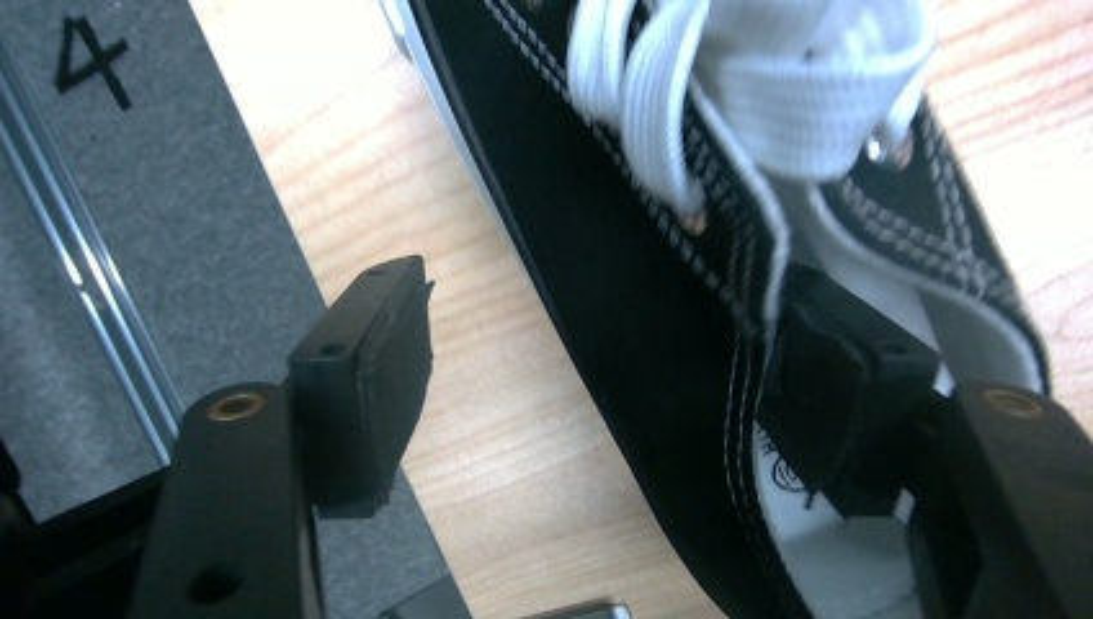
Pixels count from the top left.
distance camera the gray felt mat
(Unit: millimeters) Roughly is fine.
About 940 mm from the camera.
